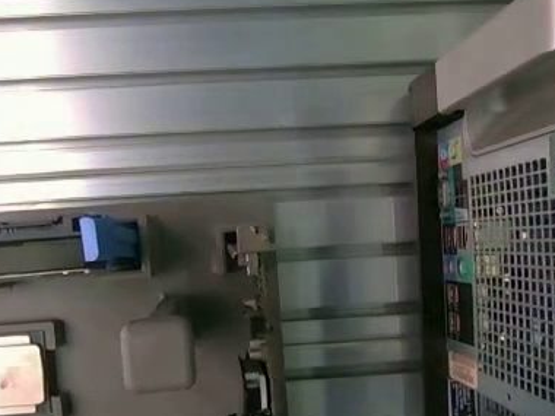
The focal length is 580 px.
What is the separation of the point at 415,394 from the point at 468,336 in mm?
68

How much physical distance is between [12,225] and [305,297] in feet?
0.699

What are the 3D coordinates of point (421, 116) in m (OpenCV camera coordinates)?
(0.087, -0.055, 0.367)

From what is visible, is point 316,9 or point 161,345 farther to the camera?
point 316,9

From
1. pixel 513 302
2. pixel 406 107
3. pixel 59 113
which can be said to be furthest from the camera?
pixel 406 107

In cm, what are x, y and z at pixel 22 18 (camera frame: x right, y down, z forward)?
(-16.6, -12.4, 37.4)

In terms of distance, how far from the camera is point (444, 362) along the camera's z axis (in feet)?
1.217

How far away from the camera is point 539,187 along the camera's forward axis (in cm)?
27.0

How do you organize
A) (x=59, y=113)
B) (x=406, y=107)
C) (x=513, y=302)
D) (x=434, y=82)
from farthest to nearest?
(x=406, y=107) > (x=59, y=113) > (x=434, y=82) > (x=513, y=302)

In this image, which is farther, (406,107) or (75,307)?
(406,107)

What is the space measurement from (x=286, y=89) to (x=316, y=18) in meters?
0.050

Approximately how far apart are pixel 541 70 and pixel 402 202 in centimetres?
15.0

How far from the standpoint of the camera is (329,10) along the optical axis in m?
0.394

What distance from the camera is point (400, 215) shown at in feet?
1.285

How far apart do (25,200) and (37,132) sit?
0.045 meters

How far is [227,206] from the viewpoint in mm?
374

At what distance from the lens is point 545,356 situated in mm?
271

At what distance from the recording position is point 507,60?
26.6 cm

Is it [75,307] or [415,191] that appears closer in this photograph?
[75,307]

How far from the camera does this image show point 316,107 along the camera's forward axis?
389 millimetres

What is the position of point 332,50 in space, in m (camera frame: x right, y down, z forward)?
(0.035, -0.102, 0.392)

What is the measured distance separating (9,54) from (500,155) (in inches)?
11.94

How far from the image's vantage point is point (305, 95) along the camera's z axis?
0.389 m
